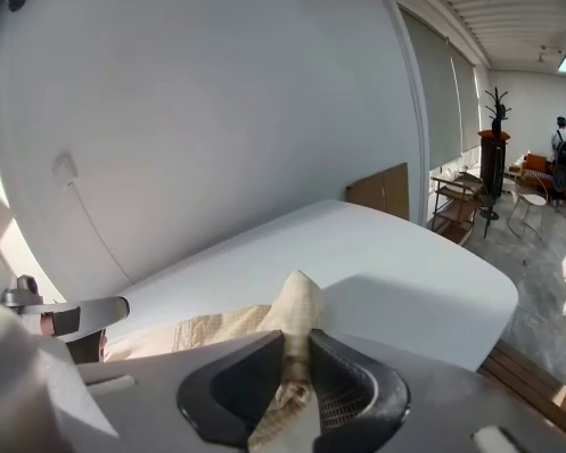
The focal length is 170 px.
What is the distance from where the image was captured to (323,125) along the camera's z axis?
0.73 m

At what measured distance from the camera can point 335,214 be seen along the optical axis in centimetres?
49.3

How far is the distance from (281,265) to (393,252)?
0.22m

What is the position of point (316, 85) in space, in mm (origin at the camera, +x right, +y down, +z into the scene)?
(134, -638, 661)

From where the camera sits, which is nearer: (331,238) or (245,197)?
(331,238)

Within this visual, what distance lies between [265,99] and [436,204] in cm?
161.9

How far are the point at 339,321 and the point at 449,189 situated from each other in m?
1.76

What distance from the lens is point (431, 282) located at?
0.19 meters

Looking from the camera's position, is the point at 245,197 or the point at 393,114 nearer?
the point at 245,197

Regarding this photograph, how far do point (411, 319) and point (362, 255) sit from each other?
0.15 metres

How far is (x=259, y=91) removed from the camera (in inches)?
23.30

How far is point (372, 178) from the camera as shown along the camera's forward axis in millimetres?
896

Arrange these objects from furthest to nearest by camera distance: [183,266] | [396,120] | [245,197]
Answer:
[396,120] > [245,197] > [183,266]

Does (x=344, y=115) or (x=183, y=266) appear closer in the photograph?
(x=183, y=266)

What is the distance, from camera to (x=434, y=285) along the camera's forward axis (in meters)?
0.18

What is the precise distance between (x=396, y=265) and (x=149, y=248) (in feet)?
2.58

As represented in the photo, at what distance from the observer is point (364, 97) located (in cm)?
76.4

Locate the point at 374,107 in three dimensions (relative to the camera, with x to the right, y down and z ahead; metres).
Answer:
(0.492, -0.687, 0.802)

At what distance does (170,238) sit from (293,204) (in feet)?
1.73

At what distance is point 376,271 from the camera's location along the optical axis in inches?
9.77

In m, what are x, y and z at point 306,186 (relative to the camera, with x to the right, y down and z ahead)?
(0.107, -0.186, 0.777)

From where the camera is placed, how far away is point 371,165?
0.90 meters

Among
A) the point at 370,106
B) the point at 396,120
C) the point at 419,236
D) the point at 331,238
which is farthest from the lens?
the point at 396,120
